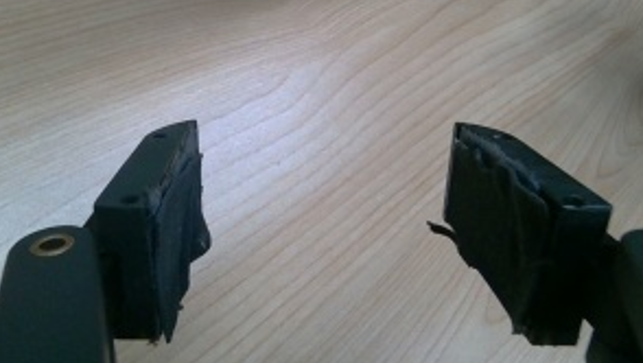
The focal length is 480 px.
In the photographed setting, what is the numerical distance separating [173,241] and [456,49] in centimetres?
22.1

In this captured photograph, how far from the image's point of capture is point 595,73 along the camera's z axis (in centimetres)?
31.9

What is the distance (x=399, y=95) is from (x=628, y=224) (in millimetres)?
150

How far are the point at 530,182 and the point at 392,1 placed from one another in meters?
0.195

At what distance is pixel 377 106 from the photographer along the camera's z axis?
0.218m

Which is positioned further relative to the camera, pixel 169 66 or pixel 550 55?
pixel 550 55

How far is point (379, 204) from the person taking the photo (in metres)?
0.198

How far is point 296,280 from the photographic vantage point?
17.0 cm

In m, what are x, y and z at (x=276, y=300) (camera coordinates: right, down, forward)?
(-0.016, 0.040, 0.164)

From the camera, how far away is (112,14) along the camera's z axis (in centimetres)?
17.2

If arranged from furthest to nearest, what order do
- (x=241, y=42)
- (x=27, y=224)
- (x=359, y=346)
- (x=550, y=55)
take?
1. (x=550, y=55)
2. (x=241, y=42)
3. (x=359, y=346)
4. (x=27, y=224)

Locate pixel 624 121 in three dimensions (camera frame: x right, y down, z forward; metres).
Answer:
(0.188, -0.038, 0.311)

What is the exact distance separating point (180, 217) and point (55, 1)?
129 mm

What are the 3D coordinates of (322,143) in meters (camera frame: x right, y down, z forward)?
(0.000, -0.016, 0.196)

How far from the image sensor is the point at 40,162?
0.465 feet

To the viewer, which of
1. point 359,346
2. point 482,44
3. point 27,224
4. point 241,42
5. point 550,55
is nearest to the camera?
point 27,224

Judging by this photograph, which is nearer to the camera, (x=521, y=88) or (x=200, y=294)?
(x=200, y=294)

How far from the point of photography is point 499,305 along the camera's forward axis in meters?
0.209

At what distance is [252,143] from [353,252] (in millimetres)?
57

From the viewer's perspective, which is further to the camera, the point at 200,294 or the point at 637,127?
the point at 637,127

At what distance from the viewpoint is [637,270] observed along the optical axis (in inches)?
2.69

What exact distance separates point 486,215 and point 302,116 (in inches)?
4.49

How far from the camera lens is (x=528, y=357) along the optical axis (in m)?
0.206
